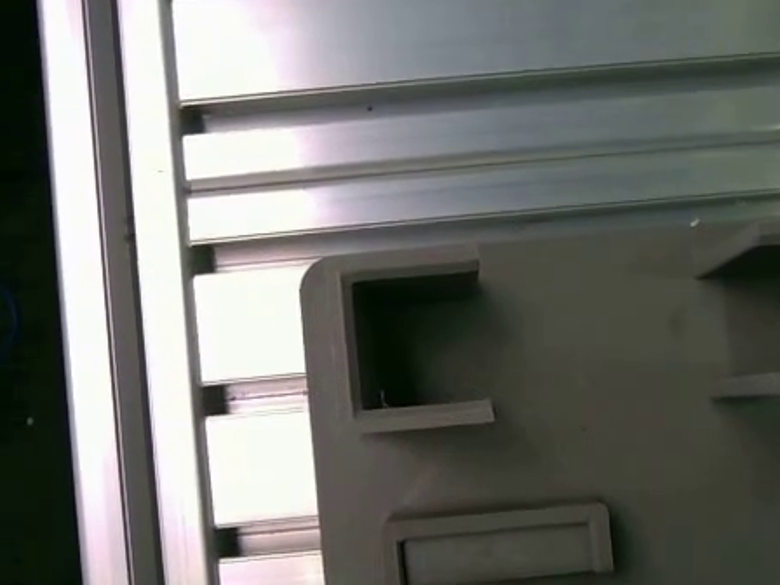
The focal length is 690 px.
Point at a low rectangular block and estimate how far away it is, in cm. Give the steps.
Position in the image: (437, 551)
Opposite edges: (388, 555), (610, 537)
Size in the image = √((610 − 388)² + (555 − 537)²) = 223 px
Real size ≈ 5.7 cm
Distance = focal length × real size ÷ size in the image = 690 × 5.7 ÷ 223 = 17.6 cm
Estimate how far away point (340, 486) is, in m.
0.19
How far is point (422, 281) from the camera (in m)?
0.16
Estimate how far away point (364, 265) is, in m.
0.15
